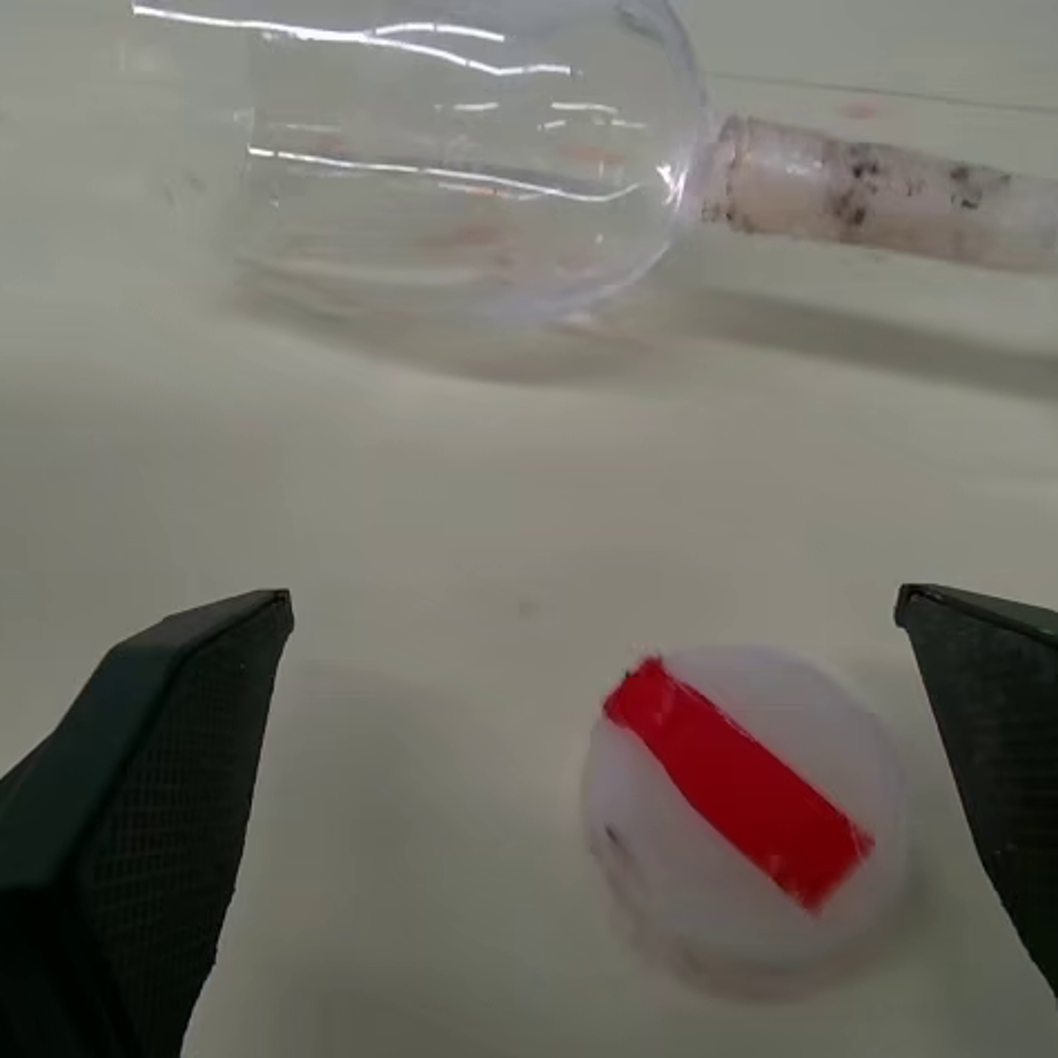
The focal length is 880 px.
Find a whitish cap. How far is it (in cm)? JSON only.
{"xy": [742, 814], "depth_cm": 9.8}
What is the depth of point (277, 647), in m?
0.09
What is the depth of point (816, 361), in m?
0.16
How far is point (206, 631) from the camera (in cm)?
7.9
